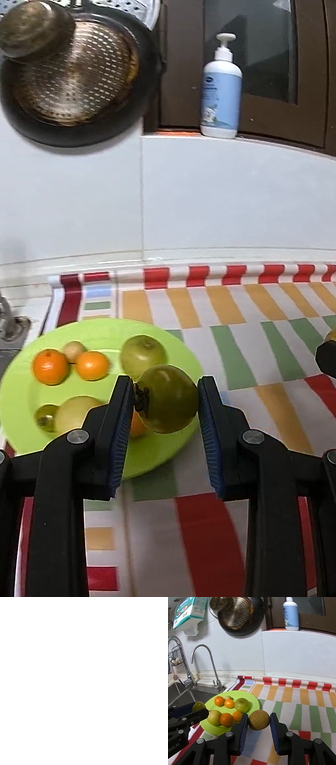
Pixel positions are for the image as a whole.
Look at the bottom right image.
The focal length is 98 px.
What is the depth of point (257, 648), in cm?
41.1
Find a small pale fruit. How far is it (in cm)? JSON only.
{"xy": [228, 697], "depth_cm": 36.2}
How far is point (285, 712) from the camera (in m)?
0.31
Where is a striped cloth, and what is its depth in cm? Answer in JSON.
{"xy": [313, 707], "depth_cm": 31.0}
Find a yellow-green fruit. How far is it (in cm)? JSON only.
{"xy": [214, 717], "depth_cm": 25.9}
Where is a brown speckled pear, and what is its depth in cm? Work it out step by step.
Pixel: (259, 721)
Edges: (258, 709), (260, 730)
Apparent size = √((260 − 258)² + (730 − 709)²) = 21 px
Real size ≈ 2.4 cm
Depth = focal length × real size / apparent size = 98 × 2.4 / 21 = 11.2 cm
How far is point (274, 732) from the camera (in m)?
0.08
